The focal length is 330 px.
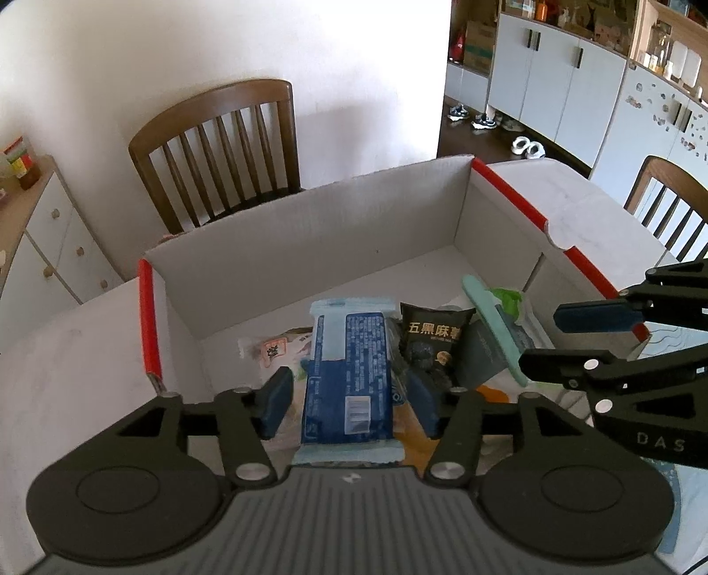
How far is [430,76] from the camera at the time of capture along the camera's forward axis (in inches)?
38.29

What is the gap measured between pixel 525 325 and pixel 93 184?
3.407 ft

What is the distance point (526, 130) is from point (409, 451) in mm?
2624

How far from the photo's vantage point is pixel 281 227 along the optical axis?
0.231 m

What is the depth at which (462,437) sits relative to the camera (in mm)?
72

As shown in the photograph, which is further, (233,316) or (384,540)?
(233,316)

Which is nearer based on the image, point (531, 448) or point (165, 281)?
point (531, 448)

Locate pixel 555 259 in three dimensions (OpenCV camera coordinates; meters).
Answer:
(0.151, -0.026, 0.211)

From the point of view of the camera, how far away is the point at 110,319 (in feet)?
0.957

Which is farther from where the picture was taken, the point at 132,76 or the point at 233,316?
the point at 132,76

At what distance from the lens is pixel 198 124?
699mm

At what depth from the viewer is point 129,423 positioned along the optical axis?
0.067 m

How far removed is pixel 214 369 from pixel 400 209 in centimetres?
20.6

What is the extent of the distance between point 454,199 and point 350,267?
115mm

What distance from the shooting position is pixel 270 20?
2.055ft

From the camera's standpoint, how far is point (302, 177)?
42.06 inches

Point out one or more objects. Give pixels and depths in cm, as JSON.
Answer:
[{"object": "wooden chair", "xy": [221, 146], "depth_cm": 80.2}, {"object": "blue packet", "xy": [347, 375], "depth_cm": 16.0}, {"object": "red label", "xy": [274, 351], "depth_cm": 19.5}, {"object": "black snack bag", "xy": [431, 338], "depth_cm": 20.9}, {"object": "cardboard box", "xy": [309, 230], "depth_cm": 24.5}]

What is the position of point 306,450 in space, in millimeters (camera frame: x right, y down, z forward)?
(-20, 71, 139)
